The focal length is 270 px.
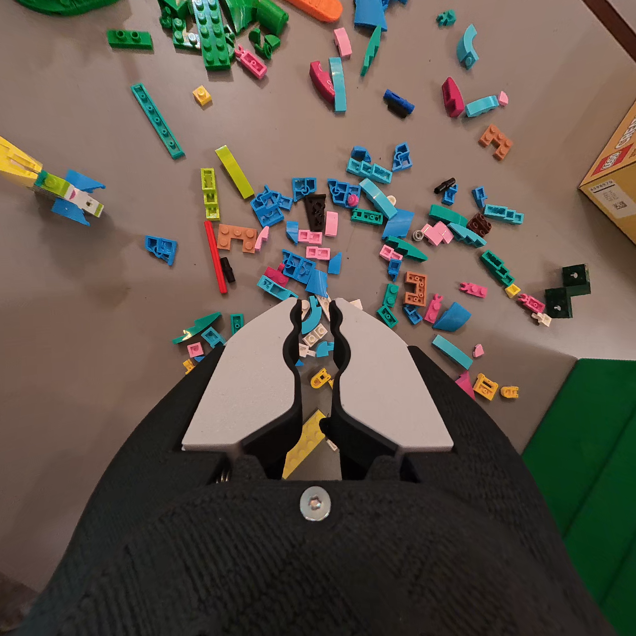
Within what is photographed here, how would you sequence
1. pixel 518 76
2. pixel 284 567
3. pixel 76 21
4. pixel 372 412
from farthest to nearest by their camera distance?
pixel 518 76 > pixel 76 21 > pixel 372 412 > pixel 284 567

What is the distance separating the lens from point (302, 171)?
0.186 meters

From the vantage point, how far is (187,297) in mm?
173

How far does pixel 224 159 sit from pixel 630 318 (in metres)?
0.352

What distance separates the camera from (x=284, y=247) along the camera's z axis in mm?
184

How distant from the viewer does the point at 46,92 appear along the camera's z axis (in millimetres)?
160

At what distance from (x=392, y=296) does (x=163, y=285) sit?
15.5 centimetres

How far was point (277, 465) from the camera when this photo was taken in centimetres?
17.8

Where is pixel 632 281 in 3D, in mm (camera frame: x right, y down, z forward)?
(275, -32, 233)

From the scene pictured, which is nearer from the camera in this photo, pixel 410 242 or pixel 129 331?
pixel 129 331

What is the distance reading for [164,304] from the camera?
0.171 meters

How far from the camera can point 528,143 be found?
0.216 meters

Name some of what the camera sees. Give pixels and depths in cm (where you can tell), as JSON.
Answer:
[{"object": "yellow plate", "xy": [306, 444]}, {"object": "grey table", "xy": [86, 327], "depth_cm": 16.3}]

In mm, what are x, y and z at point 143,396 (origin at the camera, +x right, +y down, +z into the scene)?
(-110, 49, 169)

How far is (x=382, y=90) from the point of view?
196 millimetres

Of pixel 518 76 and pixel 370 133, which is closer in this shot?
pixel 370 133

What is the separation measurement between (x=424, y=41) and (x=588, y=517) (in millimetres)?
337

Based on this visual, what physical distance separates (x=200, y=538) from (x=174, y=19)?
269 millimetres
